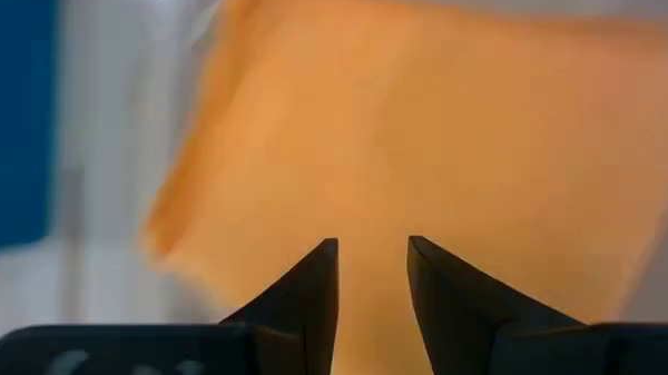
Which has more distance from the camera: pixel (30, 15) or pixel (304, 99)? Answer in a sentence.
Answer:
Comparing how far pixel (304, 99) and pixel (30, 15) are from the camera, the farther is pixel (30, 15).
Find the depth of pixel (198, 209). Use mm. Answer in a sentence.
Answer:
The depth of pixel (198, 209) is 209 millimetres.
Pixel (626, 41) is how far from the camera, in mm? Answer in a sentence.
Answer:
From where the picture was taken, pixel (626, 41) is about 116 millimetres away.
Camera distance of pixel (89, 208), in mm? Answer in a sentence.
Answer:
In camera coordinates, pixel (89, 208) has a depth of 265 millimetres.
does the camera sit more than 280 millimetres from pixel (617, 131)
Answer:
no
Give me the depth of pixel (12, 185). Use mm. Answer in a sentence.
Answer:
The range from the camera to pixel (12, 185) is 262 millimetres.
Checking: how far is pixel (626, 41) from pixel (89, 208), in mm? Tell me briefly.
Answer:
Straight-line distance, pixel (626, 41) to pixel (89, 208): 320 millimetres.
